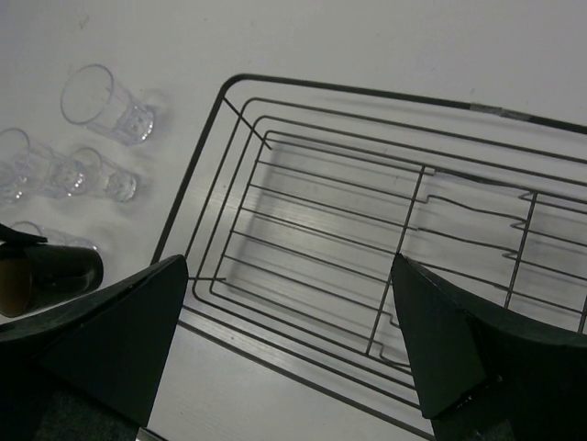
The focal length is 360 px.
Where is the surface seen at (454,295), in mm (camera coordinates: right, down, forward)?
(43, 21, 100)

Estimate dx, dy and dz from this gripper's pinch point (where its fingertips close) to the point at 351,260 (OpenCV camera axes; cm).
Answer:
(6.2, 2.8, 25.5)

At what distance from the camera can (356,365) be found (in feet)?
1.24

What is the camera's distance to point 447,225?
38.4cm

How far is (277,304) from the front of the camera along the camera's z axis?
41.6 centimetres

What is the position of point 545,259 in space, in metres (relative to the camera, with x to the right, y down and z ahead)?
(0.241, 0.040, 0.351)

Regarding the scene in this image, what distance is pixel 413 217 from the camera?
396 millimetres

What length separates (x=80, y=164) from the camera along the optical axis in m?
0.55

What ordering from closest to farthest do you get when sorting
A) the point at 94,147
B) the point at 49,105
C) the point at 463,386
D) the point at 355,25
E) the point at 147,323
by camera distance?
the point at 463,386 → the point at 147,323 → the point at 355,25 → the point at 94,147 → the point at 49,105

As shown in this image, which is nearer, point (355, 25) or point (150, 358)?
point (150, 358)

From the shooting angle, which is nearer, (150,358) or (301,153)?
(150,358)

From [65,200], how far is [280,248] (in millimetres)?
361

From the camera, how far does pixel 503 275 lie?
14.12 inches

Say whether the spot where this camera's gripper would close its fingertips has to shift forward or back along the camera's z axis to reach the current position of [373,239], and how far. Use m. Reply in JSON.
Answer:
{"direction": "forward", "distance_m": 0.253}

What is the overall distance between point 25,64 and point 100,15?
17.1 centimetres

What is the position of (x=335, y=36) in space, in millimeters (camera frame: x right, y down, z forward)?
(45, -240, 472)

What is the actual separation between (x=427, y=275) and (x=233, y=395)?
0.37m

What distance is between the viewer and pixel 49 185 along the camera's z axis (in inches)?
22.04

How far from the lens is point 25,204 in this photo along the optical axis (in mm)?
571

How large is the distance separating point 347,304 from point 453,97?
264 millimetres

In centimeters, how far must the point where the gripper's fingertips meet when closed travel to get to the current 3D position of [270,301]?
28.4

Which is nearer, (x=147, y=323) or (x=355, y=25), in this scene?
(x=147, y=323)

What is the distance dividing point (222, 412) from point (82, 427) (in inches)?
14.80

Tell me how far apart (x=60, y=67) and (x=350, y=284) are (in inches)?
24.12

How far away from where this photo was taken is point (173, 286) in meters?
0.14

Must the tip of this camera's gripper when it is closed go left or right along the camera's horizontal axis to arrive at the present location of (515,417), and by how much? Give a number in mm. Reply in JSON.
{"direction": "right", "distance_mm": 45}

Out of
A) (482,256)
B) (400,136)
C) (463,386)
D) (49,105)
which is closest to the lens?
(463,386)
